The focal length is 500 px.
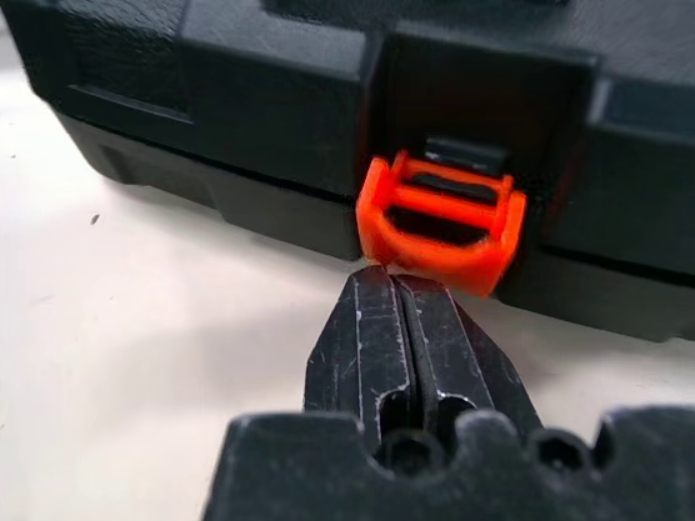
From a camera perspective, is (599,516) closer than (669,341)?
Yes

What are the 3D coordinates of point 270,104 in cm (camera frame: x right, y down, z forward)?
(-1.4, -2.8, 9.0)

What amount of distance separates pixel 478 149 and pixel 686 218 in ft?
0.117

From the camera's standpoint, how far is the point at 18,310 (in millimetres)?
123

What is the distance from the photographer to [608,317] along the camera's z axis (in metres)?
0.107

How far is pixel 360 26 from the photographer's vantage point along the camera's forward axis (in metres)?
0.084

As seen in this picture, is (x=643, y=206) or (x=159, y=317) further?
(x=159, y=317)

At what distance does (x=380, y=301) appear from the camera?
76mm

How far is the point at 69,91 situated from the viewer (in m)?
0.109

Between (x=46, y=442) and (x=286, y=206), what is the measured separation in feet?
0.236

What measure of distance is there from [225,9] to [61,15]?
3.5 cm

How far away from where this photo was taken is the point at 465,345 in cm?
6.7

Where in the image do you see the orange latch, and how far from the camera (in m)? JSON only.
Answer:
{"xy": [443, 224], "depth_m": 0.091}

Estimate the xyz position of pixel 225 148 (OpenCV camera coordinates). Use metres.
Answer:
(-0.025, -0.023, 0.102)

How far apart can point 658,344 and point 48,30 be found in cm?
14.8

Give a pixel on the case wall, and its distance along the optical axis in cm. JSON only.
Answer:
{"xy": [213, 113], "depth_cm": 9.7}

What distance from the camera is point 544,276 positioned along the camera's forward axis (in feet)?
0.327

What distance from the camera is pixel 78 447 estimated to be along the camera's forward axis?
4.03 inches

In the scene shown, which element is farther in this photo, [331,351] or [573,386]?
[573,386]
